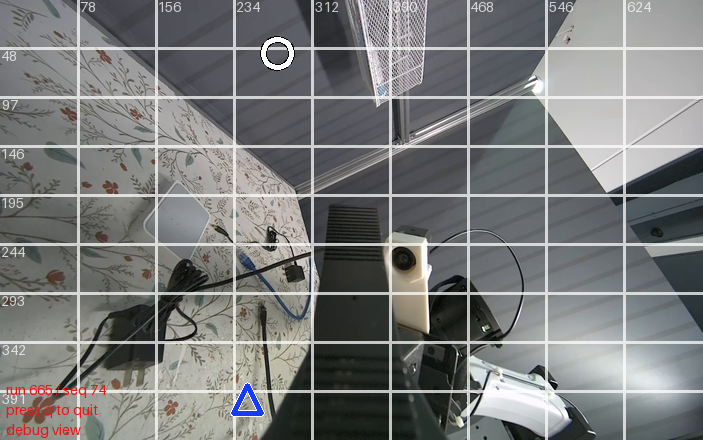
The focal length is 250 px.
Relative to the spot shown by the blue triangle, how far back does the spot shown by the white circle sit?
14.9 cm
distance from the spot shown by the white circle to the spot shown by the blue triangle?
58.2 cm
